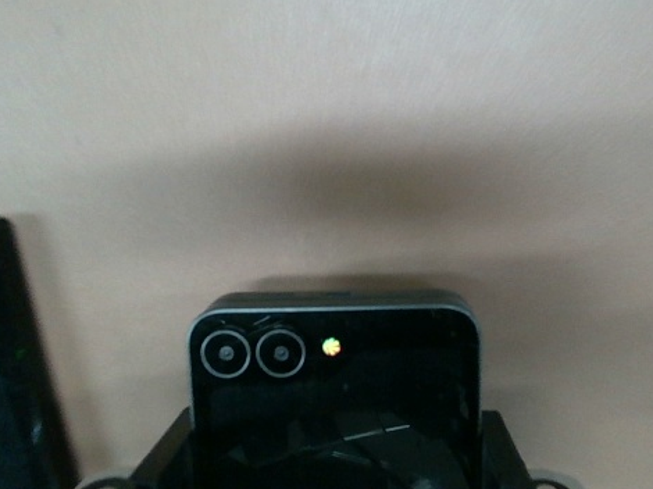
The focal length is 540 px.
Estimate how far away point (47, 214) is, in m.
0.167
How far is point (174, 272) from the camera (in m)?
0.170
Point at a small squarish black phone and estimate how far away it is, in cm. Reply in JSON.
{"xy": [335, 400], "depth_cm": 13.5}
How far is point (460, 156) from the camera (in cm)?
15.6
